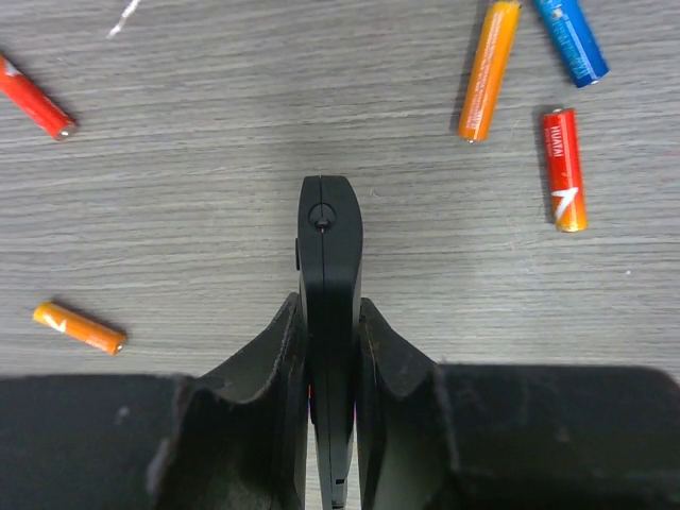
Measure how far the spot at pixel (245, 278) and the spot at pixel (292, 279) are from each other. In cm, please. approx 2.1 centimeters
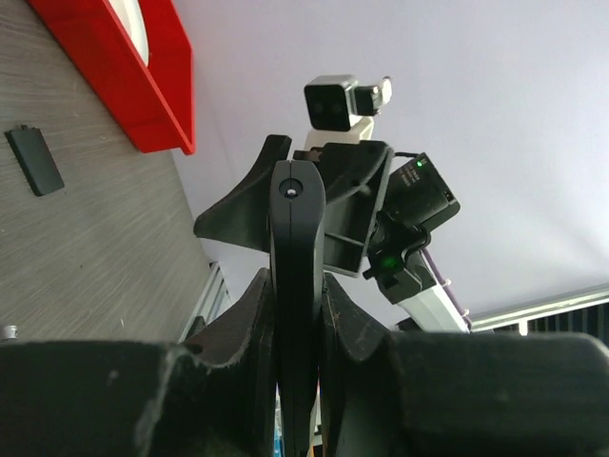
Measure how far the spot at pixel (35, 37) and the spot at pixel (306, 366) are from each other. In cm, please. approx 43.7 centimeters
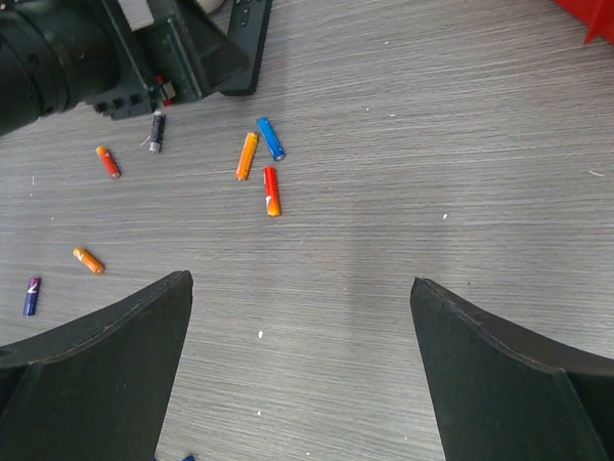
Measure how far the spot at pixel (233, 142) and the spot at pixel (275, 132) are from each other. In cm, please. approx 4.4 centimeters
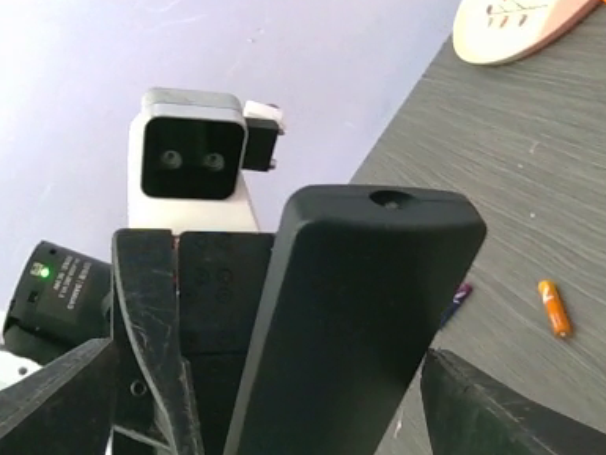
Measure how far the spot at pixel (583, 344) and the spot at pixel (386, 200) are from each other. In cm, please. approx 31.6 centimeters
